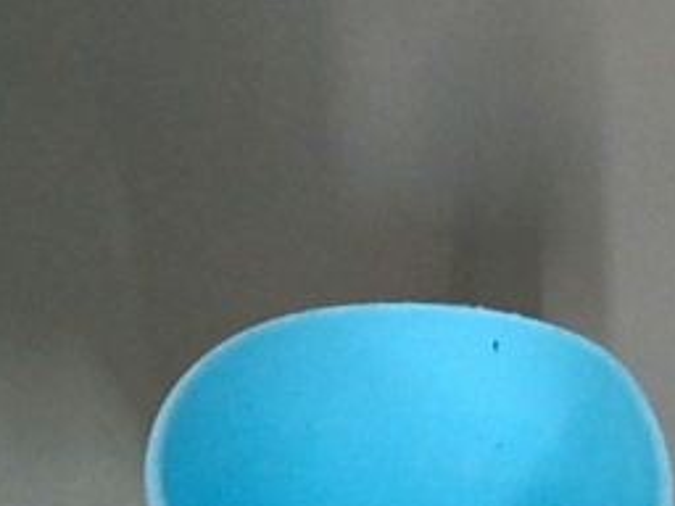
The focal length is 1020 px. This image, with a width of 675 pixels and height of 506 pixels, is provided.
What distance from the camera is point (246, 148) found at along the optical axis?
0.176 metres

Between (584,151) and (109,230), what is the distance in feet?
0.275

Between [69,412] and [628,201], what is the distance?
104 millimetres

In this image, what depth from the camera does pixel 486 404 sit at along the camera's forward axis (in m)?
0.162

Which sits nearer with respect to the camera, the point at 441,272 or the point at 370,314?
the point at 370,314

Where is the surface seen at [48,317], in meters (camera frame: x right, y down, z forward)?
(-0.047, 0.010, 0.177)

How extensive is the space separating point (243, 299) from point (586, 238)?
0.062 m

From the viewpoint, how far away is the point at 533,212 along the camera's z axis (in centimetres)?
18.3

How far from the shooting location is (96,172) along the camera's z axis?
17.4 centimetres

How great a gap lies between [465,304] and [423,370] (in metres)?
0.026

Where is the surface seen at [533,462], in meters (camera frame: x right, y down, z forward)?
(0.031, 0.033, 0.161)

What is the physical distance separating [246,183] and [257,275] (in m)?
0.016

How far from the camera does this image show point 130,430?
18.2 cm

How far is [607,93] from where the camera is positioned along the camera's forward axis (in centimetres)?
18.1

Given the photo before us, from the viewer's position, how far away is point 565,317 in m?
0.186

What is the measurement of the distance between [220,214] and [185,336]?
22 mm

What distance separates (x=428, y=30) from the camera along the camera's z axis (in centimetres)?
17.6

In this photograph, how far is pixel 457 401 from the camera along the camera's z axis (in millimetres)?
163

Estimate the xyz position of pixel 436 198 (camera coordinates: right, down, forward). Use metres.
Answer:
(0.018, -0.010, 0.181)
